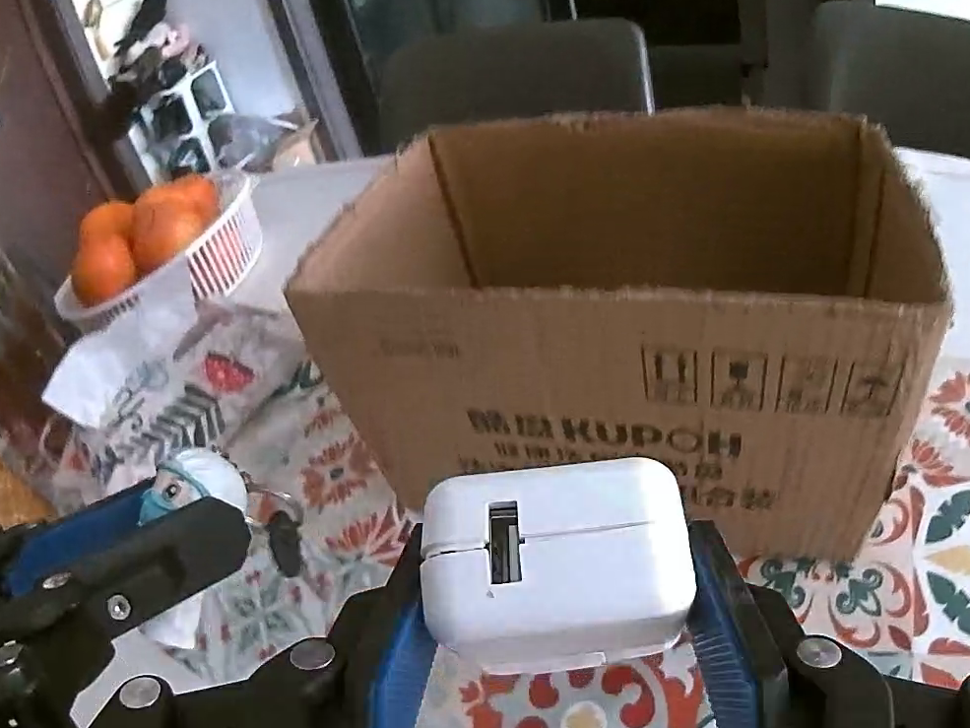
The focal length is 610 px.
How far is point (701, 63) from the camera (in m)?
2.766
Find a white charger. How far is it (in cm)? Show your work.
Pixel: (558, 562)
Edge pixels: (422, 582), (690, 555)
Apparent size = √((690 − 422)² + (582 − 555)²) = 269 px
Actual size ≈ 4.2 cm
Depth = focal length × actual size / apparent size = 610 × 4.2 / 269 = 9.5 cm
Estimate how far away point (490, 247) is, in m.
0.353
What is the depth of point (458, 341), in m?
0.204
